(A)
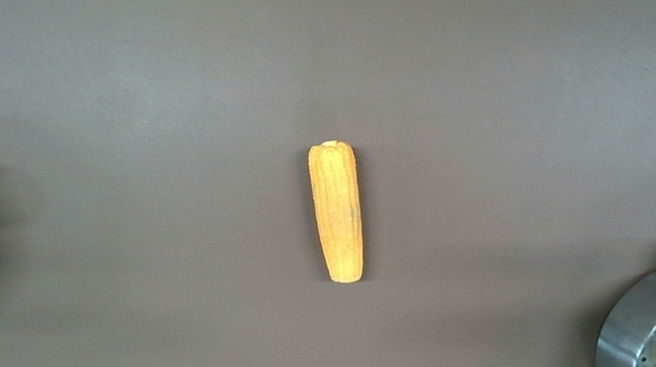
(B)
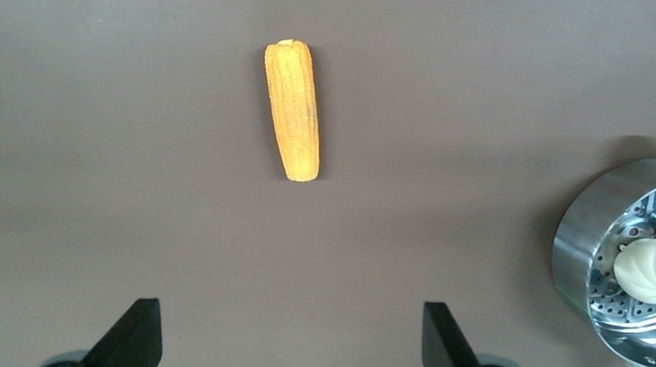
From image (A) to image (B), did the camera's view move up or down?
down
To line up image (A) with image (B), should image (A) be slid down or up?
up
